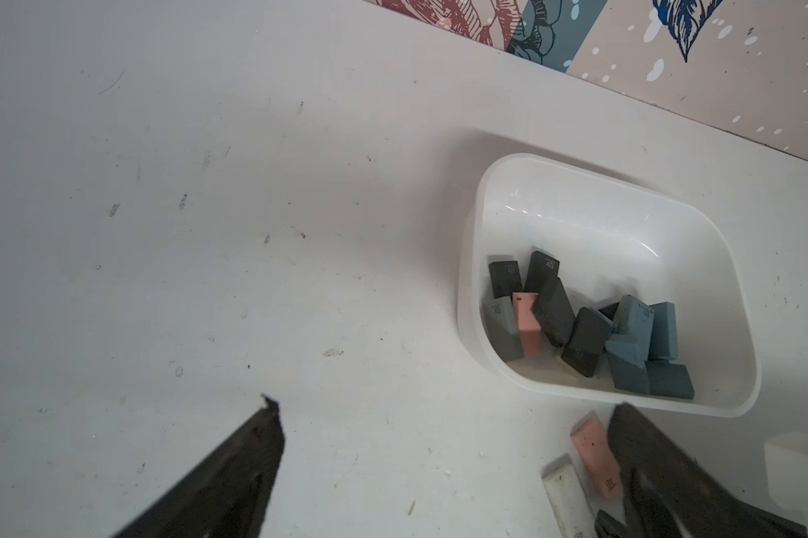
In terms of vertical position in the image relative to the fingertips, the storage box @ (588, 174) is further up.
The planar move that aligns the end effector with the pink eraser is 11.7 cm right and 17.7 cm down.
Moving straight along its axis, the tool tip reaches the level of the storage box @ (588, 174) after 21.1 cm.
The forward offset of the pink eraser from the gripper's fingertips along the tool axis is 9.6 cm.
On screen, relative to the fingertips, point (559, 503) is lower.
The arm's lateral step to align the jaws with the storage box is 12.3 cm right.
